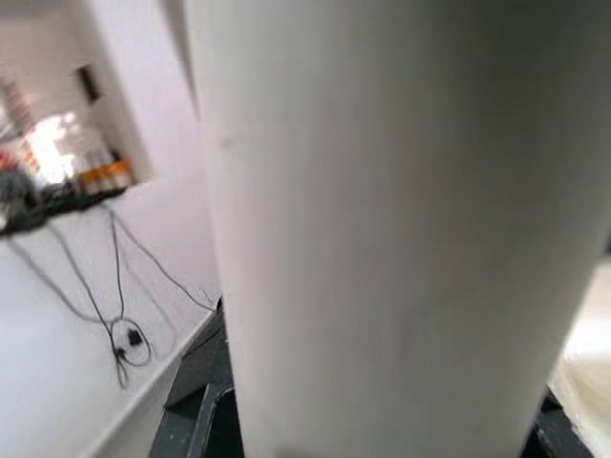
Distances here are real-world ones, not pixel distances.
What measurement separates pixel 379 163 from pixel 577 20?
0.03 m

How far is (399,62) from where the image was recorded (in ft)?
0.14

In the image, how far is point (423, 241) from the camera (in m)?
0.05

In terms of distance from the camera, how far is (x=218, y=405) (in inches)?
2.54

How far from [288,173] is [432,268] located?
2.2 centimetres

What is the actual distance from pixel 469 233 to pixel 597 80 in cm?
2.3

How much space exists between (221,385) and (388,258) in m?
0.04

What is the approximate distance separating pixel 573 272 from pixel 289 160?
0.142ft

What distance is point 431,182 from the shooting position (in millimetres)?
45

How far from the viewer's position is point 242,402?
65 mm

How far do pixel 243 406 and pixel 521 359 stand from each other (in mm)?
45

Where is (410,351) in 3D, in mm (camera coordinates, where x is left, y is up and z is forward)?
(-14, -18, 53)

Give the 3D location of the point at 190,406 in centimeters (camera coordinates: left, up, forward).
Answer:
(1.9, -3.1, 6.5)

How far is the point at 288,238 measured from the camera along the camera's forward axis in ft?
0.17

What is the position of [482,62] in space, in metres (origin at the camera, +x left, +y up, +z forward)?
(-0.020, 0.018, 0.042)

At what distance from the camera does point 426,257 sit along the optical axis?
47mm

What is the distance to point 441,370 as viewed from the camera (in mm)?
55

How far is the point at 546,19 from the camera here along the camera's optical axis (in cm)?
4.1
